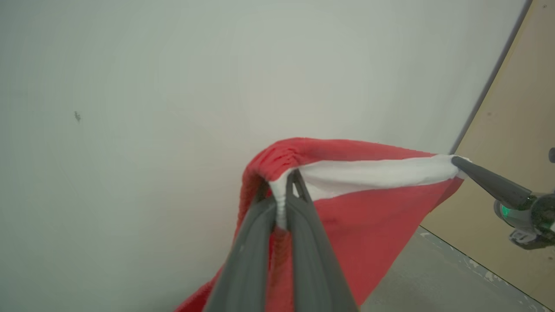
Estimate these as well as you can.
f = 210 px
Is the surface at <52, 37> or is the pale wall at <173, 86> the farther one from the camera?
The pale wall at <173, 86>.

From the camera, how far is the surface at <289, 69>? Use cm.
I'd estimate 32.6cm.

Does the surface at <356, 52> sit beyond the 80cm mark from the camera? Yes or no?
no

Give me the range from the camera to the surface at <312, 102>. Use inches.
Its depth is about 15.3in.

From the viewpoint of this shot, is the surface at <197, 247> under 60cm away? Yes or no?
yes

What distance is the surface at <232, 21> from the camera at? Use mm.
249mm from the camera.

